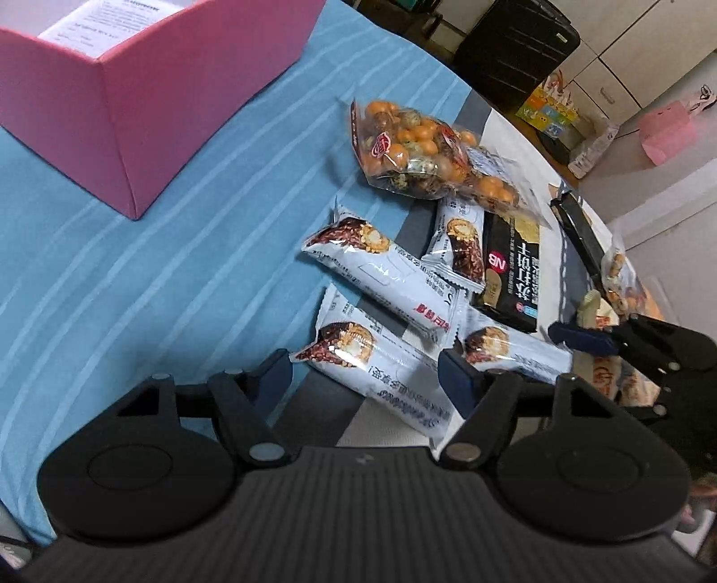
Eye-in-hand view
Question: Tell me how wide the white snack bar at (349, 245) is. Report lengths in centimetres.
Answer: Around 3.0 centimetres across.

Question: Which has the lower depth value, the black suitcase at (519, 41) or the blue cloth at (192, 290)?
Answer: The blue cloth.

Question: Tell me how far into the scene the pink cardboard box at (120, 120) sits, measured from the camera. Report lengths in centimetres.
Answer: I'd estimate 9.4 centimetres.

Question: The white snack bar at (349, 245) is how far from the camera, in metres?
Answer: 0.168 metres, roughly.

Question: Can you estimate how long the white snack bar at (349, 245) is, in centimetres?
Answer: Somewhere around 8.8 centimetres.

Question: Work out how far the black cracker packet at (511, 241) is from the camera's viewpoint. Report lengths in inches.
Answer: Looks like 9.5 inches.

